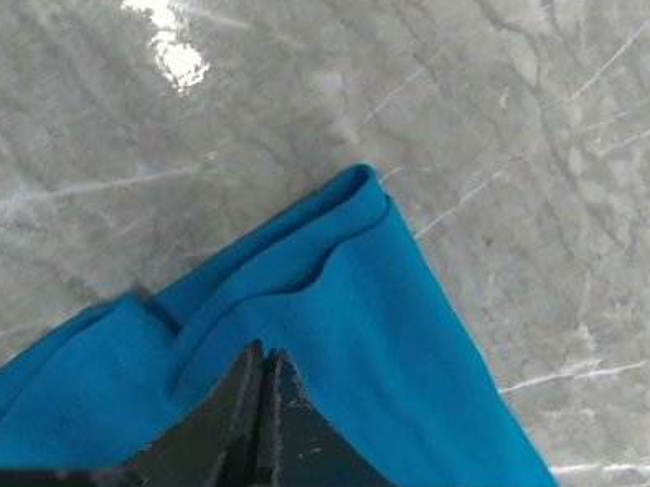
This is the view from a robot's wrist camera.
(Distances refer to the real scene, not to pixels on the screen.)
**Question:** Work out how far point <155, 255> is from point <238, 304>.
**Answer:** 1.1 inches

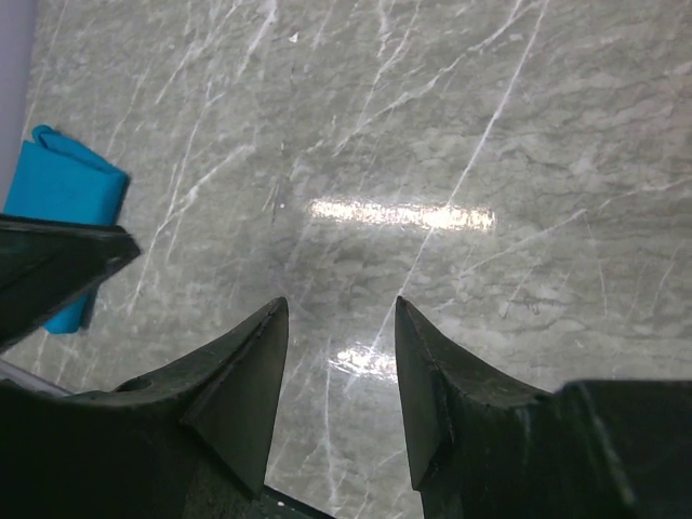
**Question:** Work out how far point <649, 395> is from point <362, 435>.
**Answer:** 13.2 inches

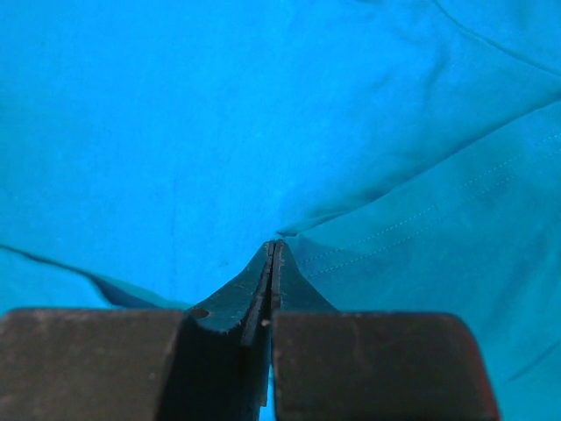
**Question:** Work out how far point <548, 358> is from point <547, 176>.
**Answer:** 3.5 inches

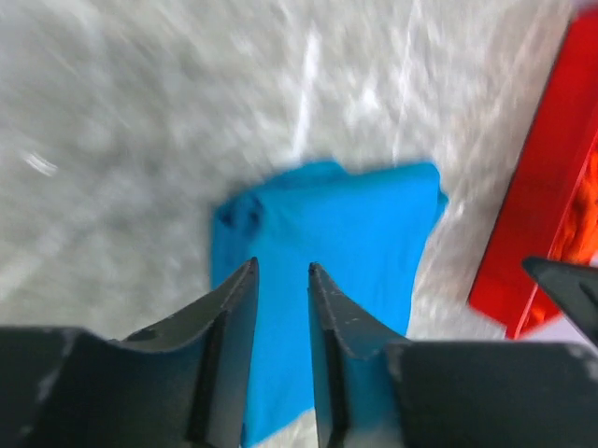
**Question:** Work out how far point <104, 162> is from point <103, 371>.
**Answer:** 6.5 inches

